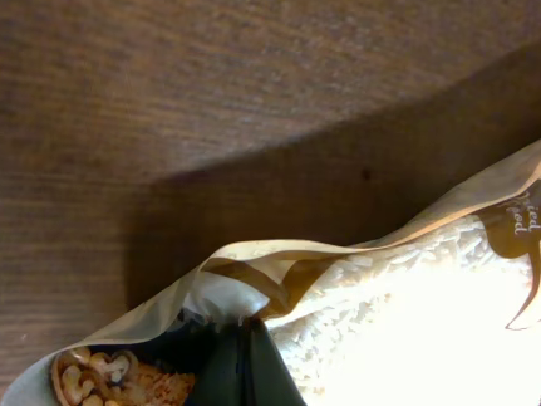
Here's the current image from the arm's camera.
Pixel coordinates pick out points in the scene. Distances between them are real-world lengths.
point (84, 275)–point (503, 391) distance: 143 millimeters.
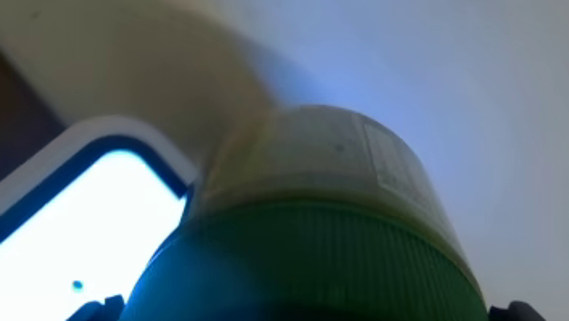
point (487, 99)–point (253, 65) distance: 83 millimeters.
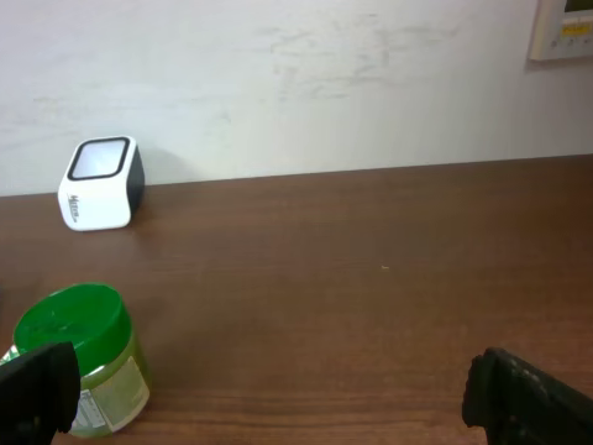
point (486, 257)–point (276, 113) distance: 341 millimeters.
